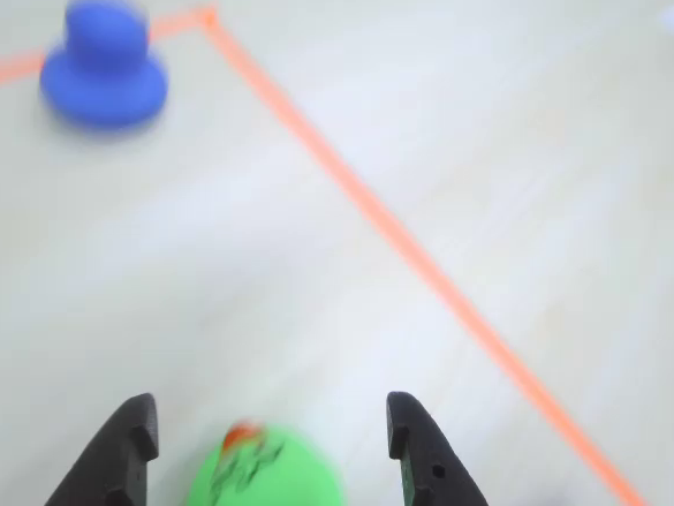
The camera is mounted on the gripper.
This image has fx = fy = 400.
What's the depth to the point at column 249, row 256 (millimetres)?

Close to 216 millimetres.

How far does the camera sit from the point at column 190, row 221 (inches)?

Around 8.5 inches.

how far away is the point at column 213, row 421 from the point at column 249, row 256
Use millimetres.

Around 88 millimetres, point to point.

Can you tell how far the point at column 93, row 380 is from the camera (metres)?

Roughly 0.158 metres from the viewpoint.

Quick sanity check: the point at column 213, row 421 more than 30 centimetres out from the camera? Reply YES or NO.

NO.

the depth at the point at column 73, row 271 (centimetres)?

Depth: 18.3 centimetres.

